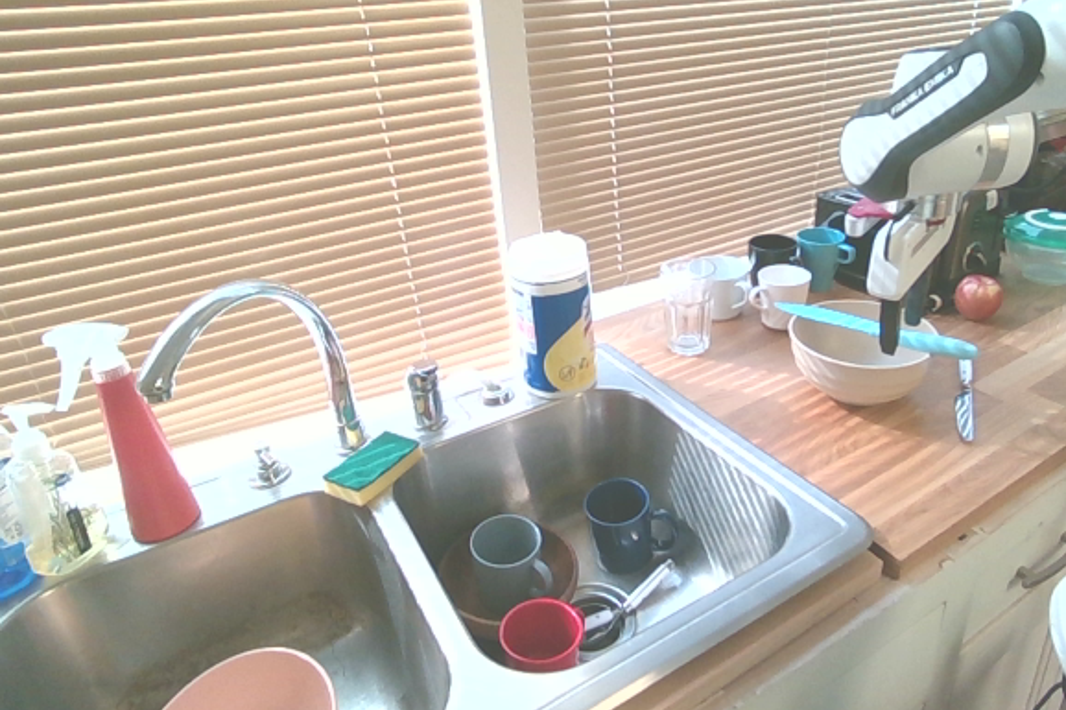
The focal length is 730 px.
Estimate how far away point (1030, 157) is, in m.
0.674
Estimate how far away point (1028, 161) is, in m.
0.676
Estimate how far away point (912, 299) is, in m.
0.925
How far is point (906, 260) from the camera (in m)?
0.789
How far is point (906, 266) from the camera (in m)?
0.794
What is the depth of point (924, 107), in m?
0.598
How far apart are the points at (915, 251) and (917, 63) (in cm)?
20.2
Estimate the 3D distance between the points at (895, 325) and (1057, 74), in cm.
40.0
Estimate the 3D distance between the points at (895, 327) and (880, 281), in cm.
9.0
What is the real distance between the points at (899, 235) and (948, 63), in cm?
24.4
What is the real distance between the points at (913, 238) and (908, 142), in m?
0.198
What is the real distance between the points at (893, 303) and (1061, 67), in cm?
37.9
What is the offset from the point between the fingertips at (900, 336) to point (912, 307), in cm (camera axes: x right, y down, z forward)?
2.2, -3.6, 1.8
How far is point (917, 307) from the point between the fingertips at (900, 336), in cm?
4.7
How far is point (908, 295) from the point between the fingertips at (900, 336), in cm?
5.5
